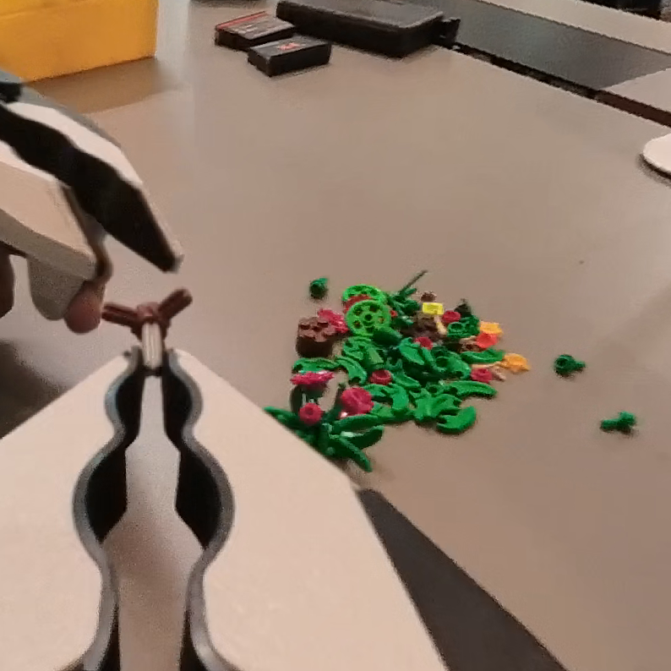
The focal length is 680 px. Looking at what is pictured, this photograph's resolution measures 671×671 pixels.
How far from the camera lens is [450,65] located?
57.9 cm

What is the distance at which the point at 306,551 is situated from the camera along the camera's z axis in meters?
0.084

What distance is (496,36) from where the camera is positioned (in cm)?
63.4

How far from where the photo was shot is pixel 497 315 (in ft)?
1.091

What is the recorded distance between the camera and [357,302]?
0.313 metres

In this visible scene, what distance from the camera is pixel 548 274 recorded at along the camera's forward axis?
1.189ft

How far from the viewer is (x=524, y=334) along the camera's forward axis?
324mm

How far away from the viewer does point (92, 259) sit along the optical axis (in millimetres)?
151
